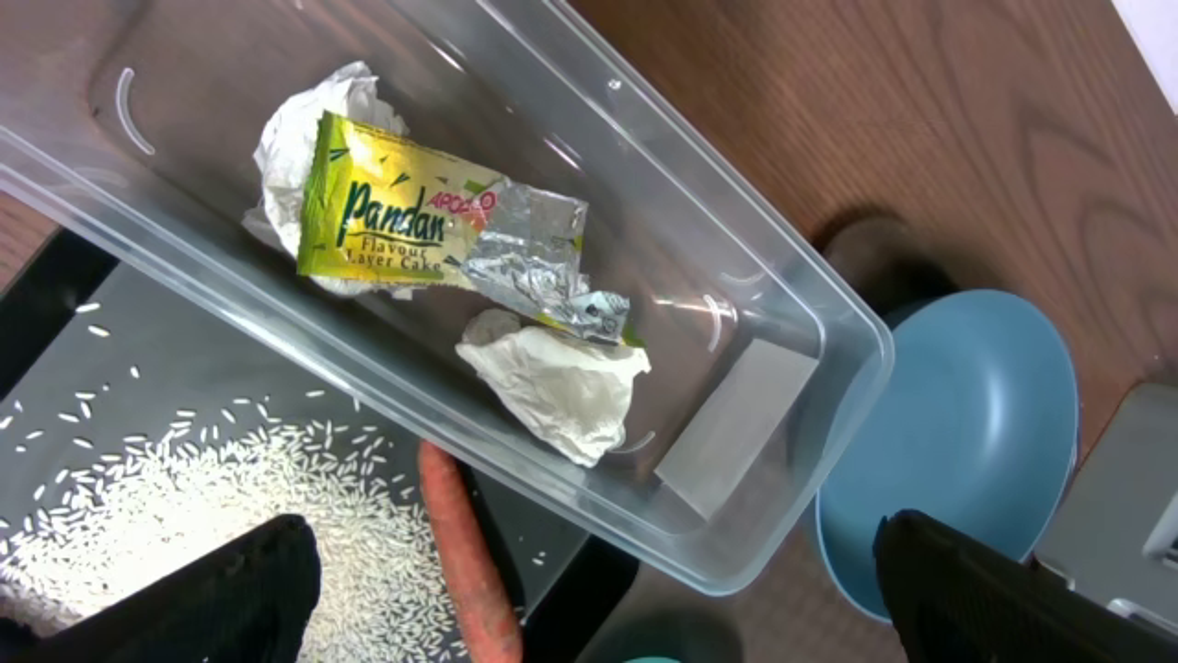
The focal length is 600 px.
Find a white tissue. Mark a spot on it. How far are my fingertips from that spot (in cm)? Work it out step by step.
Where the fingertips would meet: at (586, 544), depth: about 9.5 cm
White tissue: at (558, 376), depth: about 26.2 cm
Forward = object depth - fingertip depth = 26.2 - 9.5 = 16.7 cm
Right of the fingertips: about -1.4 cm
Down from the fingertips: about -1.5 cm
Distance = sqrt(forward^2 + right^2 + down^2) = sqrt(16.7^2 + (-1.4)^2 + (-1.5)^2) = 16.8 cm
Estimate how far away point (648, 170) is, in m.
0.255
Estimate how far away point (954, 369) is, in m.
0.385
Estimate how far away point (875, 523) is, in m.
0.393
